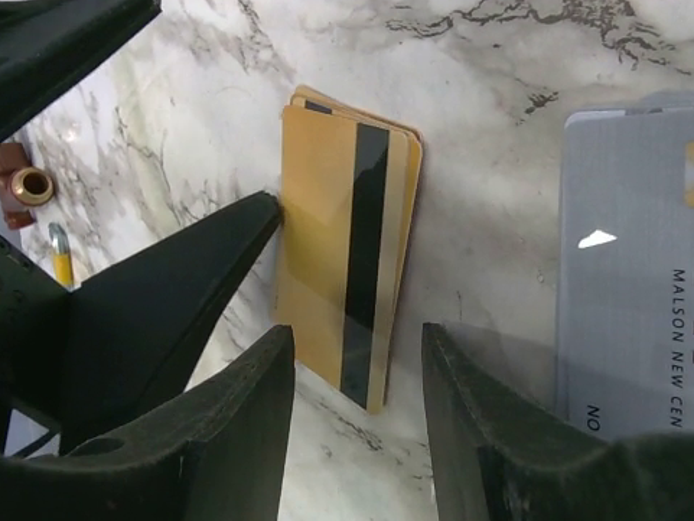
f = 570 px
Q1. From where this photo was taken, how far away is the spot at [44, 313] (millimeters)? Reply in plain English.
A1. Close to 181 mm.

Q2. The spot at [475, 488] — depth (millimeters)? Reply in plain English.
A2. 64 mm from the camera.

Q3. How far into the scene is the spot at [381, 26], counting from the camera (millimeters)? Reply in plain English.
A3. Approximately 144 mm.

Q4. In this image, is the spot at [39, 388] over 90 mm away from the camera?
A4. Yes

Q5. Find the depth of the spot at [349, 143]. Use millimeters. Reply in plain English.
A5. Looks like 158 mm.

